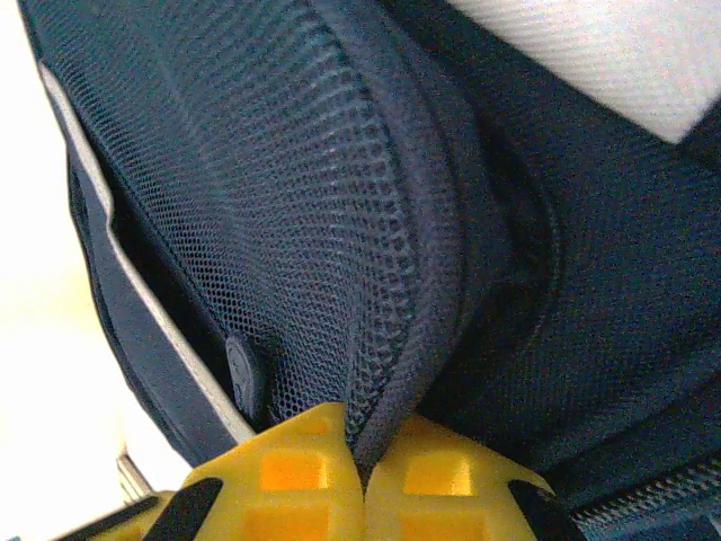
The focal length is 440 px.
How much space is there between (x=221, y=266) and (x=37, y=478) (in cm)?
67.3

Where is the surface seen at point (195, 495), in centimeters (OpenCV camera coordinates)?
(-2.2, 3.0, 5.9)

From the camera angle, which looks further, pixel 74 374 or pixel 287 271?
pixel 74 374

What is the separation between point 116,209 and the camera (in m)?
0.155

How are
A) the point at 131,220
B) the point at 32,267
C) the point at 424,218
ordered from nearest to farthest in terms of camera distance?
the point at 424,218, the point at 131,220, the point at 32,267

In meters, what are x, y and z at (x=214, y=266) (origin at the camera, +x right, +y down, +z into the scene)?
(-0.039, -0.001, 0.121)

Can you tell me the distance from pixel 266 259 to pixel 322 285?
2.0cm

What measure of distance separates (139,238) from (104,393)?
58.8 centimetres

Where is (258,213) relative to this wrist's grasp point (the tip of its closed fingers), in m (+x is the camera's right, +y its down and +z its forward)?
(-0.024, -0.046, 0.005)

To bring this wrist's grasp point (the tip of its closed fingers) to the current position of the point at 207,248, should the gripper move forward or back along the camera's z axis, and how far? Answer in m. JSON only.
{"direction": "forward", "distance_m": 0.027}

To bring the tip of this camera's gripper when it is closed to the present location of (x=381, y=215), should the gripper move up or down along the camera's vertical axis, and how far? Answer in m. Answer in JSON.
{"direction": "up", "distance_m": 0.042}

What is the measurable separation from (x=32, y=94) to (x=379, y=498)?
0.635m

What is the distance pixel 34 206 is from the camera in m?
0.532

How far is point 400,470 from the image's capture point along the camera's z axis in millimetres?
68

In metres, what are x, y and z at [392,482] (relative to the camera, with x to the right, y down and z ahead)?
(0.005, 0.031, 0.064)

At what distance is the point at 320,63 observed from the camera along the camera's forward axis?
7.5 cm

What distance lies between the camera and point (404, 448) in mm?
73

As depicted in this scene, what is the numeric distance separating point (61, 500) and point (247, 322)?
0.702m

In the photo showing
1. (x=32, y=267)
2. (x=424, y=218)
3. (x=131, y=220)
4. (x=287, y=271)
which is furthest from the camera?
(x=32, y=267)

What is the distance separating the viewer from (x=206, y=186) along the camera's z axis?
0.113 metres

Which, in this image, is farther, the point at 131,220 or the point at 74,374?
the point at 74,374

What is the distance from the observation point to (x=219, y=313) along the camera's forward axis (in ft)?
0.407

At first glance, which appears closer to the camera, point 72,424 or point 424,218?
point 424,218

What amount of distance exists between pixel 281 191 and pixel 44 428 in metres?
0.673

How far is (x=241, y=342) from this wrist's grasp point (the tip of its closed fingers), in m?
0.042

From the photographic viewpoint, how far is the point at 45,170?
534 mm

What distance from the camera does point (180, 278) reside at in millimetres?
137
